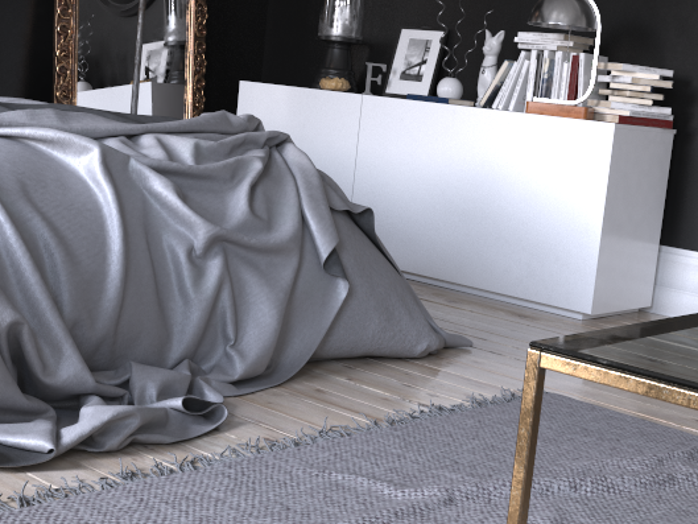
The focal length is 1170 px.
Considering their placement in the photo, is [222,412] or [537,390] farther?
[222,412]

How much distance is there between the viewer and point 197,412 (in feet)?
10.1

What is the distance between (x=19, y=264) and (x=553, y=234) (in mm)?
2792

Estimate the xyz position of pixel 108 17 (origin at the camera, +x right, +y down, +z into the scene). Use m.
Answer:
(-1.28, -1.31, 6.34)

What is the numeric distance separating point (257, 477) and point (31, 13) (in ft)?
13.5

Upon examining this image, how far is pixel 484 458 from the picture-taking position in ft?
9.89

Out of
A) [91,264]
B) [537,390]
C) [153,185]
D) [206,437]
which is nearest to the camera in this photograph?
[537,390]

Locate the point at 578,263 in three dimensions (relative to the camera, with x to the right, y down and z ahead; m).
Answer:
(1.01, 0.01, 5.10)

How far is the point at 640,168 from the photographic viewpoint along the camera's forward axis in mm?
5175

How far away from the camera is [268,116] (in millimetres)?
6390

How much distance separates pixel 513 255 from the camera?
210 inches

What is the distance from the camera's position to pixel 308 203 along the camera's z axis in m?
3.85

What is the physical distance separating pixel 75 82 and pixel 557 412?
365cm

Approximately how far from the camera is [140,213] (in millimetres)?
3435

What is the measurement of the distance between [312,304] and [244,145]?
607 mm

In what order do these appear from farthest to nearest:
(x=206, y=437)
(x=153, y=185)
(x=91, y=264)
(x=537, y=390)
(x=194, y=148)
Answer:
(x=194, y=148), (x=153, y=185), (x=91, y=264), (x=206, y=437), (x=537, y=390)

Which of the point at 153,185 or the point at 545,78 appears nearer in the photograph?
the point at 153,185

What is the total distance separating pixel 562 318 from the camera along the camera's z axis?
203 inches

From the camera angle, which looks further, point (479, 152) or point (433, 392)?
point (479, 152)

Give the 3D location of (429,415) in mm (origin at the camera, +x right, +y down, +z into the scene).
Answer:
(234, 443, 3393)

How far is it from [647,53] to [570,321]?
4.65 feet

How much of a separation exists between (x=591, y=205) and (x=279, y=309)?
1.96m

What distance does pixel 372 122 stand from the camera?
5.88 m
